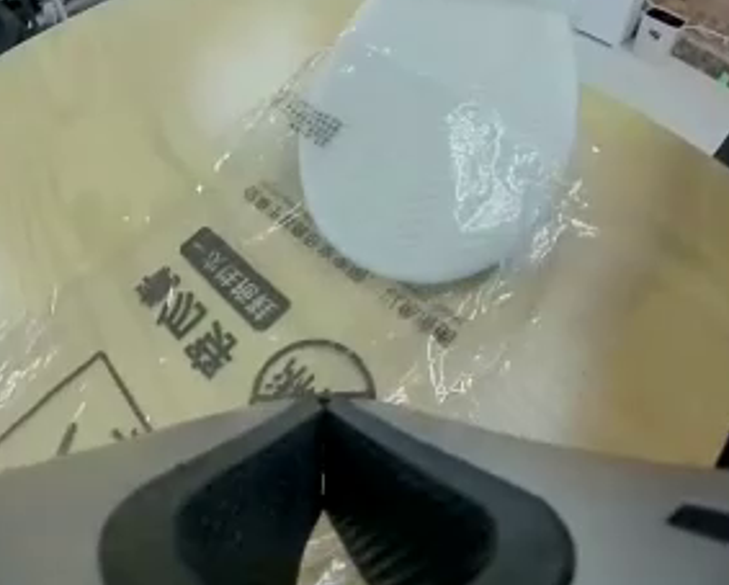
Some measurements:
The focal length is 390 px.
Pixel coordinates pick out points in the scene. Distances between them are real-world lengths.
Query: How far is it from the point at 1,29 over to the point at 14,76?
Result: Approximately 1554 mm.
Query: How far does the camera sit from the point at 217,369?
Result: Approximately 130 mm.
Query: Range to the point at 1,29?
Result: Approximately 932 mm.
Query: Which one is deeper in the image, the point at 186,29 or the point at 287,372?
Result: The point at 186,29.
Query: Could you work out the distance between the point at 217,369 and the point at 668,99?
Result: Approximately 2145 mm.
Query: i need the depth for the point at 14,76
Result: Approximately 243 mm.
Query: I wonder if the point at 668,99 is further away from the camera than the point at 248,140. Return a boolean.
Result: True
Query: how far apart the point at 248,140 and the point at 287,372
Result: Approximately 124 mm.
